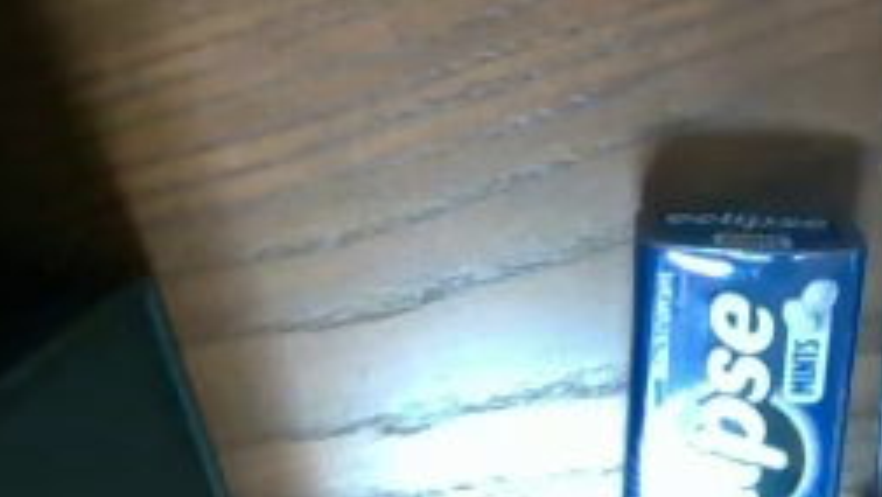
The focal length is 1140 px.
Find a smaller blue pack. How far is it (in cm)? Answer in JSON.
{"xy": [747, 281], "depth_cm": 19.3}
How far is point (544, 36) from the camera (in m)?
0.21
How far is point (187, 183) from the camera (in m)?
0.23
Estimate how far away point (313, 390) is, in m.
0.24
